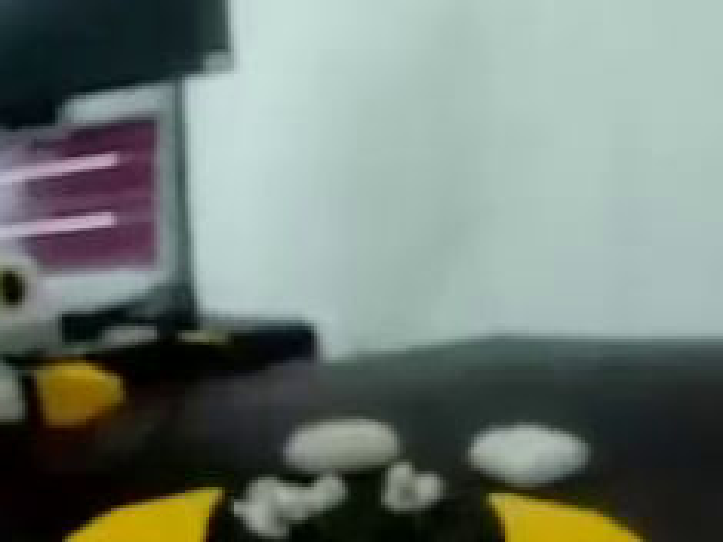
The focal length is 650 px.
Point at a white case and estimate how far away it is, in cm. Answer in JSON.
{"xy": [346, 441], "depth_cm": 34.6}
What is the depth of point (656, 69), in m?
0.678
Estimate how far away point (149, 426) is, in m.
0.503
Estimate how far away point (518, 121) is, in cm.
90.0
